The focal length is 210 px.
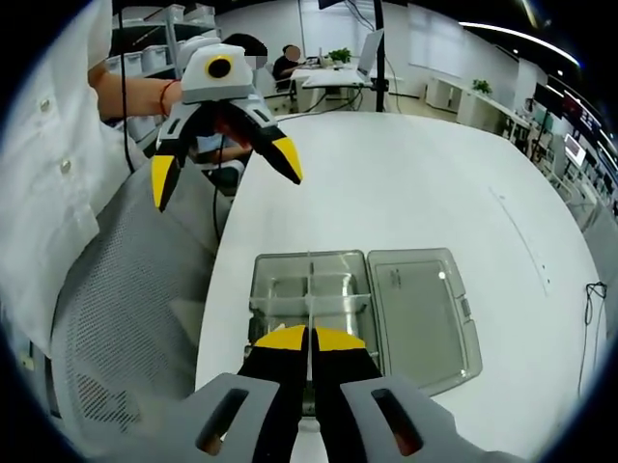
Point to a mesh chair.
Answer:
[135, 317]

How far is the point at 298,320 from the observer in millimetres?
212

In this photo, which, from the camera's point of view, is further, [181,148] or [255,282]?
[255,282]

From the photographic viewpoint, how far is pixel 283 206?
329 mm

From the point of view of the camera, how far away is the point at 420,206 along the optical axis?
308 millimetres

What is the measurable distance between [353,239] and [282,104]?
390.1cm

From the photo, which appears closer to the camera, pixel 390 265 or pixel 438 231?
pixel 390 265

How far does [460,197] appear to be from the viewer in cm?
31.9

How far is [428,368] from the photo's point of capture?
0.464 feet

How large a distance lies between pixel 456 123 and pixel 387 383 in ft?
3.18

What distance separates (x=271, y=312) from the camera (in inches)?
8.16

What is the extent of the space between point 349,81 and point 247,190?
606 millimetres

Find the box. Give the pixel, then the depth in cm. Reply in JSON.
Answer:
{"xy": [279, 285], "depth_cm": 24.0}

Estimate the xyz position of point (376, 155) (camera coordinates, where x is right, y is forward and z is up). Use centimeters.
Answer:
(14.9, 41.6, 18.0)

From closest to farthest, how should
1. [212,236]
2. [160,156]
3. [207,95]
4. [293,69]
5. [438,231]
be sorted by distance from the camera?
1. [160,156]
2. [207,95]
3. [438,231]
4. [212,236]
5. [293,69]

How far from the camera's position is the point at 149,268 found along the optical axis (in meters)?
0.20

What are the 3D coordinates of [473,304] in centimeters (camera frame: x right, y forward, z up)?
(21.5, 19.3, -9.0)

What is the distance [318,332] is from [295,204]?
0.26 metres

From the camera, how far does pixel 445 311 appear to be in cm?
17.7
